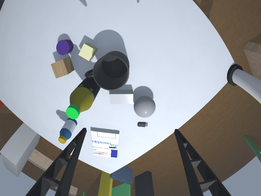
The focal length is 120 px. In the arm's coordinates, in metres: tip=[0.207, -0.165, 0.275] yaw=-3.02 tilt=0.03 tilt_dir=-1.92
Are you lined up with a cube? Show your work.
Cube: at (88, 51)
Going straight down, the gripper lands at: (130, 70)
Gap right in the image ≈ -0.118 m
Gap up in the image ≈ 0.068 m
Image right, in the arm's axes = (cos(yaw), sin(yaw)) = (cos(-3.02), sin(-3.02)) = (-0.993, -0.121)
Image up, in the arm's axes = (-sin(yaw), cos(yaw)) = (0.121, -0.993)
Move = gap right × image right + gap up × image up = -0.118 × (-0.993, -0.121) + 0.068 × (0.121, -0.993) = (0.125, -0.053) m
Target = tip + move = (0.207, -0.165) + (0.125, -0.053) = (0.332, -0.218) m
Distance to move = √(0.125² + (-0.053)²) = 0.136 m
Lined up (within 0.02 m)? 0.136 ≥ 0.02, so no
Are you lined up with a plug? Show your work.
Plug: at (142, 124)
Going straight down, the gripper lands at: (130, 70)
Gap right in the image ≈ 0.051 m
Gap up in the image ≈ -0.212 m
Image right, in the arm's axes = (cos(yaw), sin(yaw)) = (cos(-3.02), sin(-3.02)) = (-0.993, -0.121)
Image up, in the arm's axes = (-sin(yaw), cos(yaw)) = (0.121, -0.993)
Move = gap right × image right + gap up × image up = 0.051 × (-0.993, -0.121) + (-0.212) × (0.121, -0.993) = (-0.076, 0.204) m
Target = tip + move = (0.207, -0.165) + (-0.076, 0.204) = (0.131, 0.039) m
Distance to move = √((-0.076)² + 0.204²) = 0.218 m
Lined up (within 0.02 m)? 0.218 ≥ 0.02, so no
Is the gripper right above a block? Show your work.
Block: at (121, 96)
Going straight down, the gripper lands at: (130, 70)
Gap right in the image ≈ -0.025 m
Gap up in the image ≈ -0.076 m
Image right, in the arm's axes = (cos(yaw), sin(yaw)) = (cos(-3.02), sin(-3.02)) = (-0.993, -0.121)
Image up, in the arm's axes = (-sin(yaw), cos(yaw)) = (0.121, -0.993)
Move = gap right × image right + gap up × image up = -0.025 × (-0.993, -0.121) + (-0.076) × (0.121, -0.993) = (0.016, 0.078) m
Target = tip + move = (0.207, -0.165) + (0.016, 0.078) = (0.223, -0.087) m
Distance to move = √(0.016² + 0.078²) = 0.080 m
Lined up (within 0.02 m)? 0.080 ≥ 0.02, so no
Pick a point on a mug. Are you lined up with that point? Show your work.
Mug: at (111, 71)
Going straight down, the gripper lands at: (130, 70)
Gap right in the image ≈ -0.060 m
Gap up in the image ≈ -0.002 m
Image right, in the arm's axes = (cos(yaw), sin(yaw)) = (cos(-3.02), sin(-3.02)) = (-0.993, -0.121)
Image up, in the arm's axes = (-sin(yaw), cos(yaw)) = (0.121, -0.993)
Move = gap right × image right + gap up × image up = -0.060 × (-0.993, -0.121) + (-0.002) × (0.121, -0.993) = (0.059, 0.009) m
Target = tip + move = (0.207, -0.165) + (0.059, 0.009) = (0.266, -0.156) m
Distance to move = √(0.059² + 0.009²) = 0.060 m
Lined up (within 0.02 m)? 0.060 ≥ 0.02, so no
